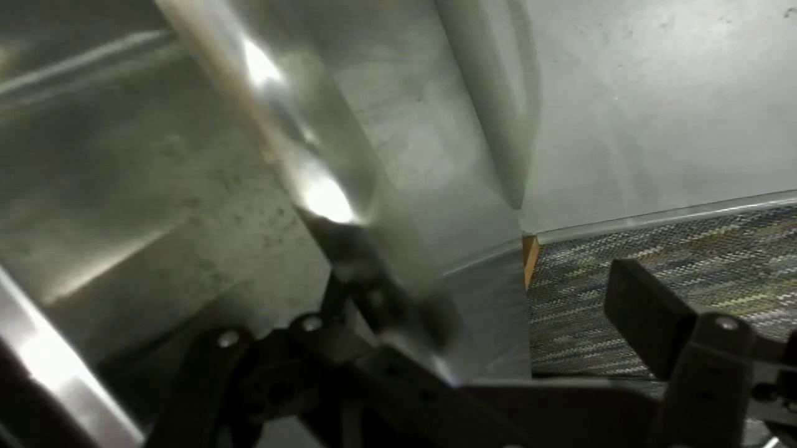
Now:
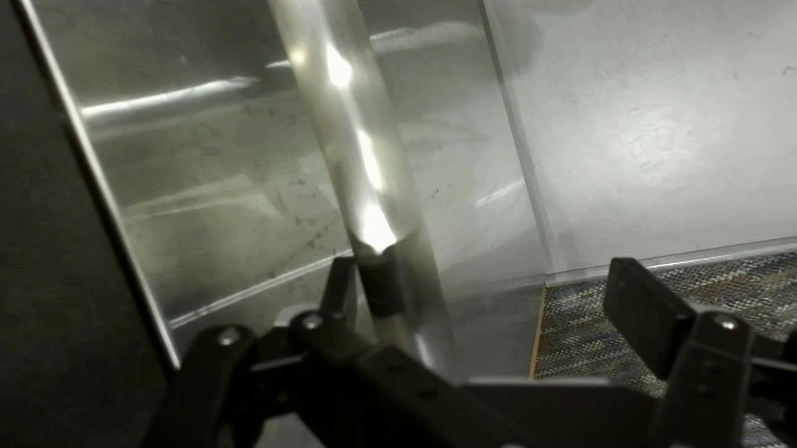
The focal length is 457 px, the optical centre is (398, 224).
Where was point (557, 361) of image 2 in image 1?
[555, 308]
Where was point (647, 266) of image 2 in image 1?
[638, 222]
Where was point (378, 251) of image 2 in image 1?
moved
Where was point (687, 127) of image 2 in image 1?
[678, 81]
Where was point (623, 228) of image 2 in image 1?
[612, 186]
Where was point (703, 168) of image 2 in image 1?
[695, 123]
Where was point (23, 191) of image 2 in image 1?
out of view
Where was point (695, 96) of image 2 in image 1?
[686, 47]
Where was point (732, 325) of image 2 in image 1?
on the gripper
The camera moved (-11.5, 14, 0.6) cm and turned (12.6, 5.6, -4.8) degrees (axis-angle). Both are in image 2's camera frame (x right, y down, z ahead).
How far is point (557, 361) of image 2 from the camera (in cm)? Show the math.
Same point in image 1: (555, 308)
Lens distortion: small
Without the rotation = (555, 308) rotated by (-12.6, -5.6, 4.8) degrees = (503, 426)
Disparity in y = 426 - 361 = 65 px
Pixels from centre = 426 - 224 = 202 px
Depth = (focal length · move down - pixels from centre · move ahead) / disparity = (457 · 14 - 202 · 0.6) / 65 = (6398 - 121.2) / 65 = 6276.8 / 65 = 96.6 cm
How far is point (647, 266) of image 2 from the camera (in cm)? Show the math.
Same point in image 1: (638, 222)
Lens distortion: small
Without the rotation = (638, 222) rotated by (-12.6, -5.6, 4.8) degrees = (584, 340)
Disparity in y = 340 - 266 = 74 px
Pixels from centre = 340 - 224 = 116 px
Depth = (focal length · move down - pixels from centre · move ahead) / disparity = (457 · 14 - 116 · 0.6) / 74 = (6398 - 69.6) / 74 = 6328.4 / 74 = 85.5 cm
